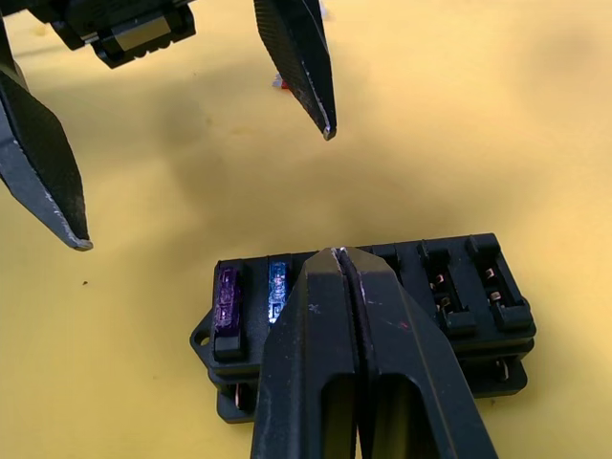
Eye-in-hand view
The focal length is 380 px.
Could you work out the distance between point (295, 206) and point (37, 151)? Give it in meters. approximately 0.090 m
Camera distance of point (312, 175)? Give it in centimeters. approximately 16.6 cm
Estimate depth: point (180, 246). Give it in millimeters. approximately 146 mm
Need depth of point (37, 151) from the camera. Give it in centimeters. approximately 9.7 cm
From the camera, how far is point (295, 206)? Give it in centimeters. approximately 15.6 cm
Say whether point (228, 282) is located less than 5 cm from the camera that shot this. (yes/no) no
